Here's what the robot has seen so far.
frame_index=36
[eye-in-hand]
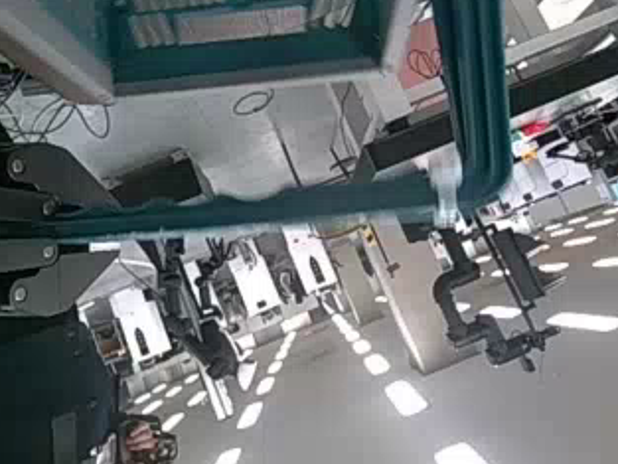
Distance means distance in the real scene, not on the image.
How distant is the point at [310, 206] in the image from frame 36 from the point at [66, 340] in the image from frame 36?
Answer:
97 centimetres.
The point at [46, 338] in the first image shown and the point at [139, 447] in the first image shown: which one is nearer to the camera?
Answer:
The point at [46, 338] in the first image shown.
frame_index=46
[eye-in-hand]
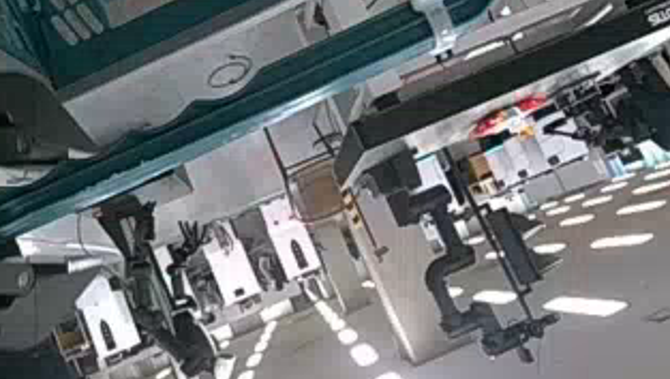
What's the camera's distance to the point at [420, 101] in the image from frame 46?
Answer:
146 centimetres.
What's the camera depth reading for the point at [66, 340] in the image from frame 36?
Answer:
90 centimetres.
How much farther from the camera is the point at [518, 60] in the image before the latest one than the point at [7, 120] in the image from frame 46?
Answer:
138 centimetres.
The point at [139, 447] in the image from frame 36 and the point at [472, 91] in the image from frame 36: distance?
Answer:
115 centimetres.
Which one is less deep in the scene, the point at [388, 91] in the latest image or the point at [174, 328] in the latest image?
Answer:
The point at [388, 91] in the latest image.
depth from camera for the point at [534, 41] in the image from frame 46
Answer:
167 centimetres.
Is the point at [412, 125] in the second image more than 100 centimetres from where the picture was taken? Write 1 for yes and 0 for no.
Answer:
1
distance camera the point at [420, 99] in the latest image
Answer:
146 centimetres.
